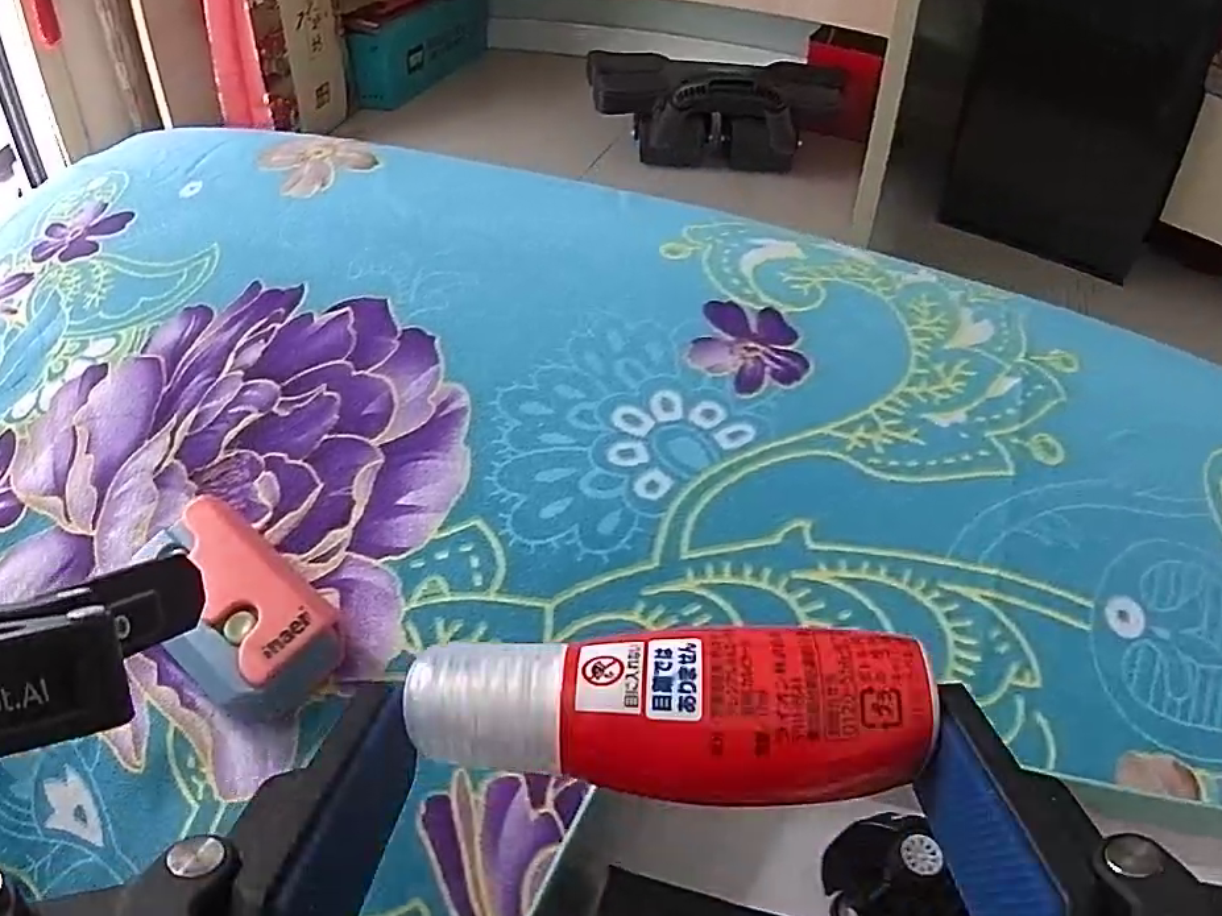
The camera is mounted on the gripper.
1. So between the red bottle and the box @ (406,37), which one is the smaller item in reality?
The red bottle
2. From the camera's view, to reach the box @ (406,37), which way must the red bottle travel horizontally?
Left
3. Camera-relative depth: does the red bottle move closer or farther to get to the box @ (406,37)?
Farther
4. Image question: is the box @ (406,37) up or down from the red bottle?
Up
